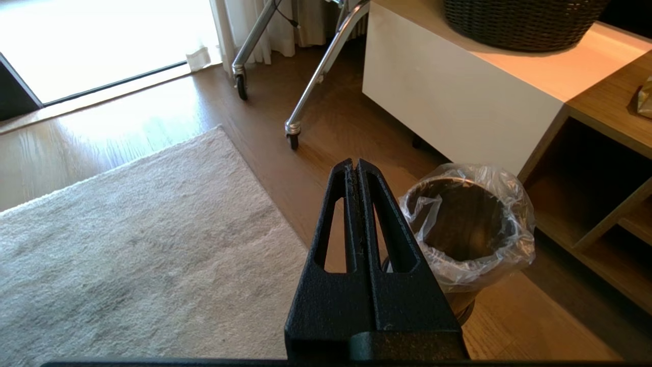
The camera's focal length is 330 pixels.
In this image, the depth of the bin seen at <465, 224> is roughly 69.2 cm.
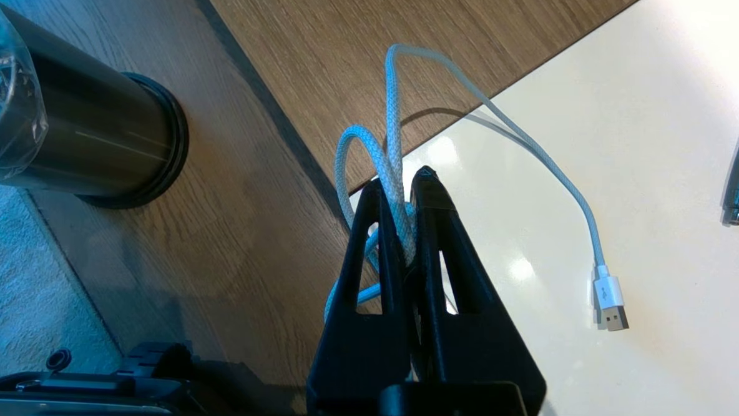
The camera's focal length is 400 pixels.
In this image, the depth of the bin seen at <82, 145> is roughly 48.4 cm.
